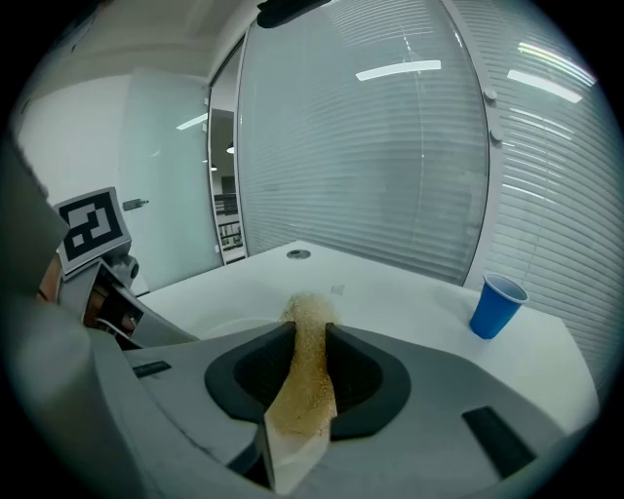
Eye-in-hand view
<question>What distance is point (221,141) from the camera at? Tell me briefly.</question>
<answer>The camera is 2.45m from point (221,141).</answer>
<question>Quick one: depth of point (441,317)? Tell me briefly.</question>
<answer>Maybe 0.17m.</answer>
<question>If you measured from the camera, how much farther would point (251,235) be than point (309,151)? Tell me briefly.</question>
<answer>Estimated 0.41m.</answer>
<question>what is distance of point (190,216) to the camera
Tell me briefly.</question>
<answer>It's 1.33m away.</answer>
<question>Which is further off, point (199,192) or point (212,229)? Tell me briefly.</question>
<answer>My answer is point (212,229).</answer>
<question>Distance, point (212,229) to point (190,216)? Tell me briefly.</question>
<answer>About 0.29m, straight-line.</answer>
